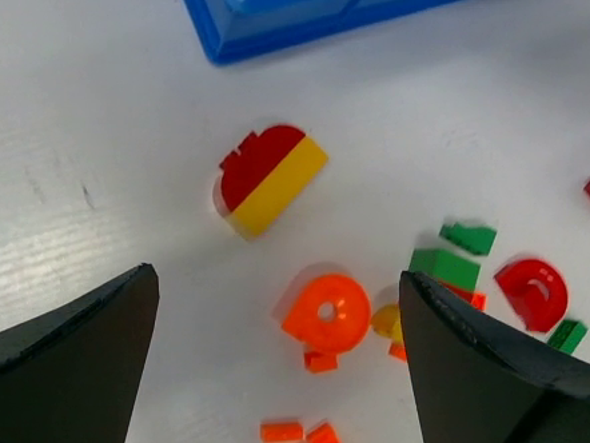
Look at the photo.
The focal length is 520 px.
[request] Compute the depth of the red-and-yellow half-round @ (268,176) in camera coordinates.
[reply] It's about 29.2 centimeters away.
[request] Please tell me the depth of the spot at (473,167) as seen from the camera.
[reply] That's 37.1 centimeters.
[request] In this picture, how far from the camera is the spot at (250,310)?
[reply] Roughly 31.5 centimeters.
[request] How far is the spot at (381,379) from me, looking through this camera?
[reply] Maybe 33.7 centimeters.
